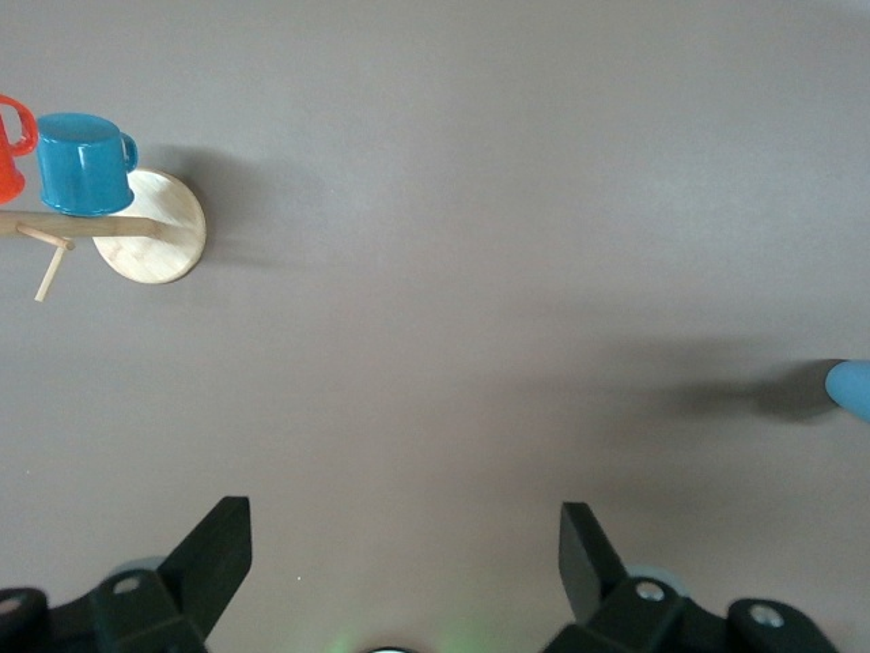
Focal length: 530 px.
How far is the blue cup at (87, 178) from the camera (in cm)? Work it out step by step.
True size ≈ 8.9 cm
Edges: (87, 114), (87, 215)
Size in pixels = 215 - 114 = 101 px
Depth = focal length * true size / size in pixels = 530 * 8.9 / 101 = 46.7 cm
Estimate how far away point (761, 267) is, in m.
0.615
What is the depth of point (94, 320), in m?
0.635
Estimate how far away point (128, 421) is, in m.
0.657
